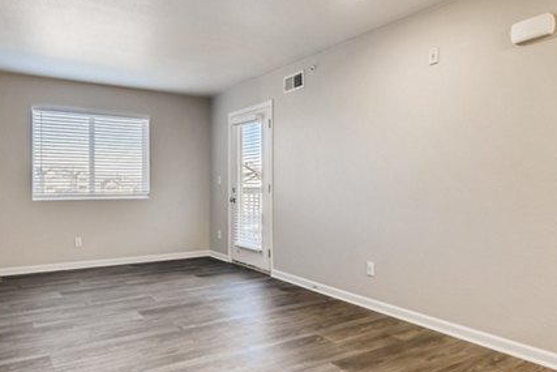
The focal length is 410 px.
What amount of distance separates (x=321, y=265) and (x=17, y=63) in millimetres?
4071

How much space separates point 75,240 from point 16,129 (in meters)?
1.60

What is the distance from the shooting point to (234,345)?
2890 millimetres

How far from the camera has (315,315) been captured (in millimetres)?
3627

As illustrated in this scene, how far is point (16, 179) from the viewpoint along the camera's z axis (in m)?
4.91

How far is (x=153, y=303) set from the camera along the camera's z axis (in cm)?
383

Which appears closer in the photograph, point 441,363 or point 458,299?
point 441,363

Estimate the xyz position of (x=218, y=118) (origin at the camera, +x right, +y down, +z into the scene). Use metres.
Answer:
(-0.93, -1.03, 6.27)

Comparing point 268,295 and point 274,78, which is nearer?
point 268,295

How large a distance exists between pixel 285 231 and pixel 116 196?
2490 millimetres

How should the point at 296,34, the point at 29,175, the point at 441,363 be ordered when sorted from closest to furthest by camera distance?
the point at 441,363 → the point at 296,34 → the point at 29,175

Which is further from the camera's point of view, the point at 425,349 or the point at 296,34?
the point at 296,34

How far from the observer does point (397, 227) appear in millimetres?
3670

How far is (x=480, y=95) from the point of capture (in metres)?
3.10

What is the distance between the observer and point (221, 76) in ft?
17.4

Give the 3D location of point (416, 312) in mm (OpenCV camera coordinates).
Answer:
(1116, 1035, 3513)

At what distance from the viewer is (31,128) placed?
5.01 metres

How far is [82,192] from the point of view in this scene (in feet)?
17.7

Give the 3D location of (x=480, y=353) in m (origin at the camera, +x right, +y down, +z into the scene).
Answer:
(1.34, 1.12, 2.92)

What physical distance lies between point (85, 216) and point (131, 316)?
8.24ft

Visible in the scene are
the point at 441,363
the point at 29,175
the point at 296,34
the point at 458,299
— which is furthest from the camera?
the point at 29,175

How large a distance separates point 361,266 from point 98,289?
9.06 ft

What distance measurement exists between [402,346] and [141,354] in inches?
70.8
